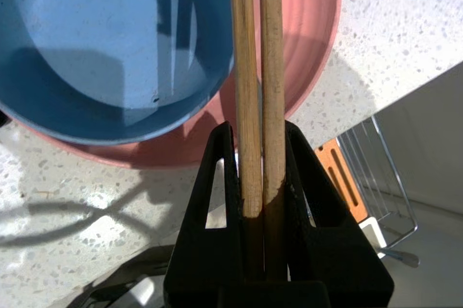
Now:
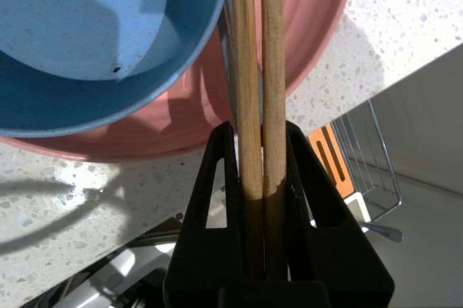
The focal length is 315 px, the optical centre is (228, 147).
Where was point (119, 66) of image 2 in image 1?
[158, 97]
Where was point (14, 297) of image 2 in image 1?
[66, 285]
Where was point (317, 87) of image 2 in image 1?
[316, 111]
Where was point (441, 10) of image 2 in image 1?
[421, 46]
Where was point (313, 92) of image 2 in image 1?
[313, 116]
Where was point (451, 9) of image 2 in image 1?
[429, 45]
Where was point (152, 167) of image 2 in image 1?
[180, 178]
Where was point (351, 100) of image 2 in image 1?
[346, 122]
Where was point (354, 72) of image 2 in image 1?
[347, 98]
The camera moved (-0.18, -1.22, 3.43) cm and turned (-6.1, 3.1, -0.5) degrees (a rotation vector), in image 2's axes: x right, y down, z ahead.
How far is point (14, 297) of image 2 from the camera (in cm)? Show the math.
Same point in image 1: (66, 285)
Lens distortion: small
Without the rotation = (66, 285) rotated by (6.1, -3.1, 0.5) degrees = (50, 249)
Disparity in y = 249 - 297 = -48 px
Pixels from centre = 249 - 147 = 102 px
Depth = (focal length * move down - pixels from centre * move ahead) / disparity = (315 * (-1.22) - 102 * 3.43) / (-48) = (-384.3 - 349.86) / (-48) = -734.16 / (-48) = 15.3 cm
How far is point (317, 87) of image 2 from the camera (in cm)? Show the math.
Same point in image 1: (316, 111)
Lens distortion: small
Without the rotation = (316, 111) rotated by (6.1, -3.1, 0.5) degrees = (300, 78)
Disparity in x = 300 - 317 = -17 px
Pixels from centre = 300 - 228 = 72 px
Depth = (focal length * move right - pixels from centre * move ahead) / disparity = (315 * (-0.18) - 72 * 3.43) / (-17) = (-56.7 - 246.96) / (-17) = -303.66 / (-17) = 17.9 cm
